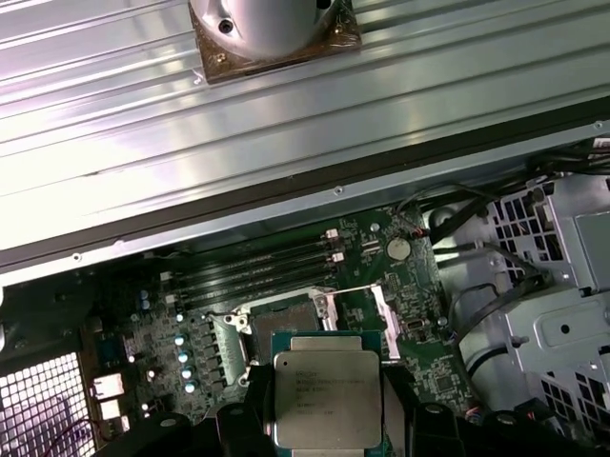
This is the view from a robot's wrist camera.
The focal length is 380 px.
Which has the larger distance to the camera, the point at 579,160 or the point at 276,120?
the point at 276,120
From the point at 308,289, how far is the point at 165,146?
about 20.2 cm
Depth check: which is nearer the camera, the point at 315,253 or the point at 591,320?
the point at 591,320
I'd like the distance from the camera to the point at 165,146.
about 37.5 cm
